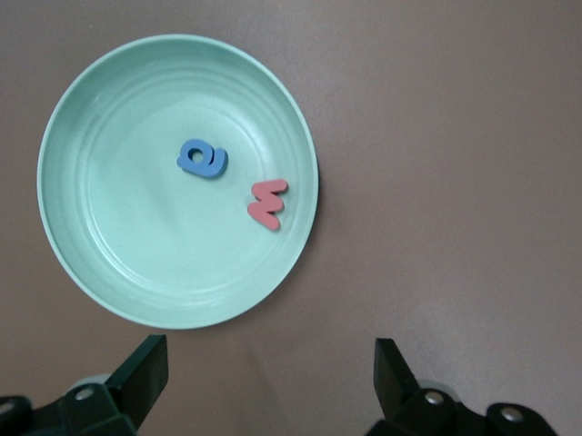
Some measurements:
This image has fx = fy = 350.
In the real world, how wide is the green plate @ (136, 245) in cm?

approximately 19.7 centimeters

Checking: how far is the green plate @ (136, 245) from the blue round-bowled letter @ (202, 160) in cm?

approximately 8.2 centimeters

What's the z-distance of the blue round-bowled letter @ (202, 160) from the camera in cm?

approximately 25.2 centimeters

